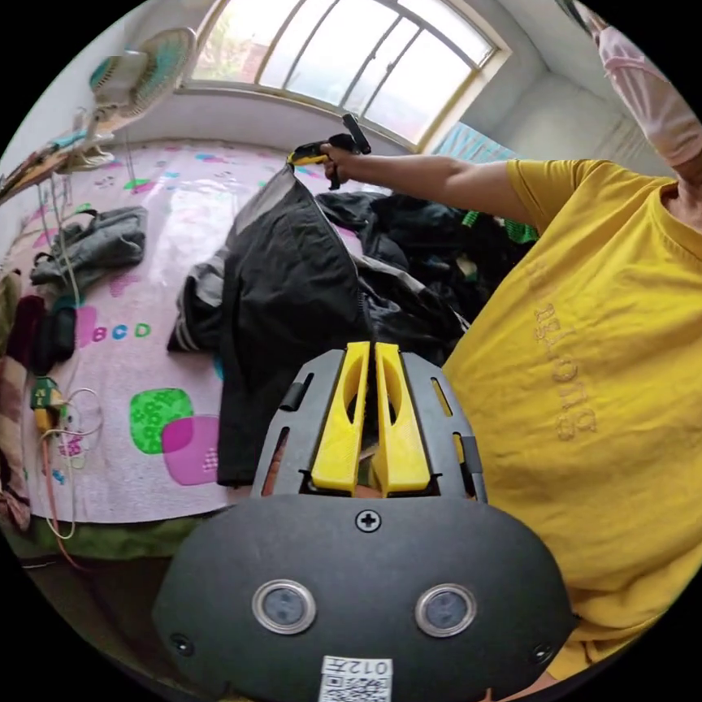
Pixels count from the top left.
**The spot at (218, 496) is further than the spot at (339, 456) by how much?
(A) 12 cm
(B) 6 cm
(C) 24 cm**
C

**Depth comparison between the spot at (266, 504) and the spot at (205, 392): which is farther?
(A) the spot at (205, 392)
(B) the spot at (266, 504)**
A

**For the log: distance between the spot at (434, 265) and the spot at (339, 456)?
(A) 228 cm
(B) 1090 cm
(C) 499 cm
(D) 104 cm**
D

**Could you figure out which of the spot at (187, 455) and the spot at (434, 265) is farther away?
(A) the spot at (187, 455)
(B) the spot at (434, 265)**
B

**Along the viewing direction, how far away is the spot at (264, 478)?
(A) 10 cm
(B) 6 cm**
B

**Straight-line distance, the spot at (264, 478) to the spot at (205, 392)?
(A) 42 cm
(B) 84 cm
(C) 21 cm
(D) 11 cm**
A

